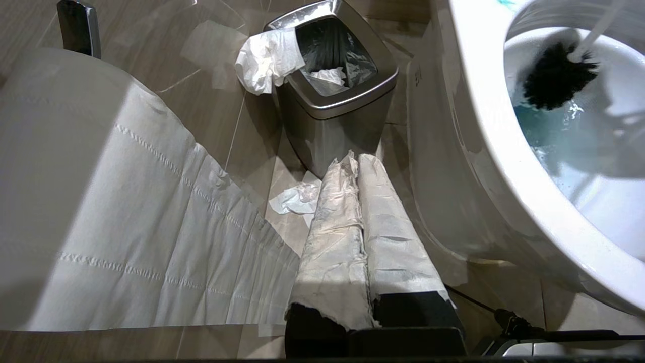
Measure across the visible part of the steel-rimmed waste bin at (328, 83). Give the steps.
True size ~ 22.5 cm
Endpoints: (278, 108), (390, 54)
Size in the image = sqrt((390 - 278)**2 + (108 - 54)**2) = 124 px
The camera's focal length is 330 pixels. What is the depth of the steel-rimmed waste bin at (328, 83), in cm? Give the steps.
Depth = focal length * true size / size in the image = 330 * 22.5 / 124 = 59.9 cm
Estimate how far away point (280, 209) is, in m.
0.803
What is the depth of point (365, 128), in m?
0.616
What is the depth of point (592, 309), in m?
0.652
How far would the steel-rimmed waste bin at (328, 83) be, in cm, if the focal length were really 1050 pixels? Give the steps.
Depth = focal length * true size / size in the image = 1050 * 22.5 / 124 = 190.5 cm
